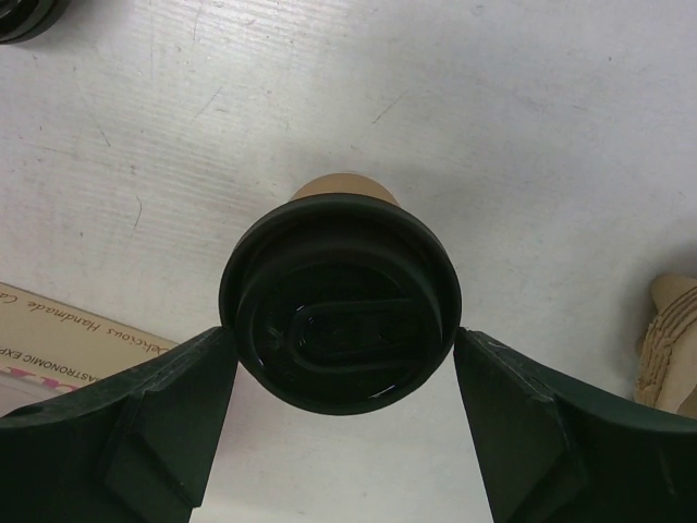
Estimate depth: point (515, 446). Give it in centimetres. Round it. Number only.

9

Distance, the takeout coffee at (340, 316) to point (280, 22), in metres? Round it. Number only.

0.14

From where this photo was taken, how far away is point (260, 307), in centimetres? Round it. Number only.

14

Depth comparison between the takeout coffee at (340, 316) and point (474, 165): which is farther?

point (474, 165)

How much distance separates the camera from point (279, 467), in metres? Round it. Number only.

0.33

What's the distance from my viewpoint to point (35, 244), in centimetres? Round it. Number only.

25

